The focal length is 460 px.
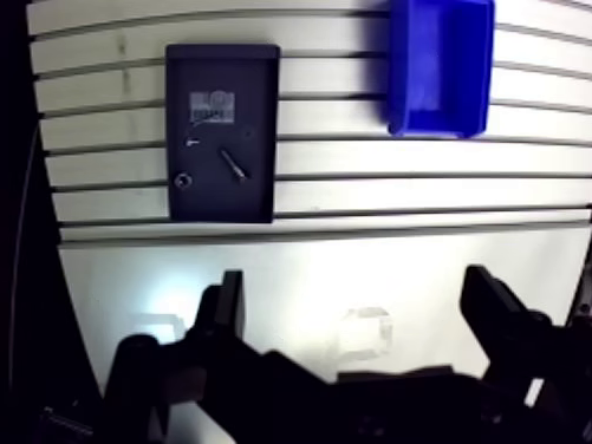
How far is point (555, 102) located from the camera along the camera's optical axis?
1.767 feet

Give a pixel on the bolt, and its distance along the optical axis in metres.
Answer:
(235, 163), 0.529 metres

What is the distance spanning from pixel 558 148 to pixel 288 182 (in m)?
0.392

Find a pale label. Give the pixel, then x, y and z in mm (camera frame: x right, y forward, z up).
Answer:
[210,110], at (-98, 508, 130)

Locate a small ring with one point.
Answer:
(181, 181)

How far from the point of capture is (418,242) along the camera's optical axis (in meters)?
0.591

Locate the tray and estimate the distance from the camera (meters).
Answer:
[254, 201], 0.555 meters

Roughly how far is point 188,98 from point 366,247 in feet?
0.954

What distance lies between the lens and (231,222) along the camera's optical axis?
21.36 inches

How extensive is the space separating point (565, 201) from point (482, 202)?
15.2 cm

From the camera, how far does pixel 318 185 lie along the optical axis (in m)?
0.561

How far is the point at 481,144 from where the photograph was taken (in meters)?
0.557

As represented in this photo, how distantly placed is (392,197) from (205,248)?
24.9 centimetres

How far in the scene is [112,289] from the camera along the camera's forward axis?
58.0cm

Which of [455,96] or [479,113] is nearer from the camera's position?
[479,113]

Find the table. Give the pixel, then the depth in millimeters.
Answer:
(428, 189), 575 millimeters

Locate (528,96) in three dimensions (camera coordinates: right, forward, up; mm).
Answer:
(313, 533, 168)

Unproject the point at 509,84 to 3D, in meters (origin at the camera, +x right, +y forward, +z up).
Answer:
(0.280, 0.526, 0.179)

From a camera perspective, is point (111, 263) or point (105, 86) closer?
point (105, 86)

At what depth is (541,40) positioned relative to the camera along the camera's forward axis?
0.504 meters

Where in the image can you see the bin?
(441, 122)

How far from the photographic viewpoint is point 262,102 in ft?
1.674

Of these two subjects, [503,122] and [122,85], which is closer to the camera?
[122,85]
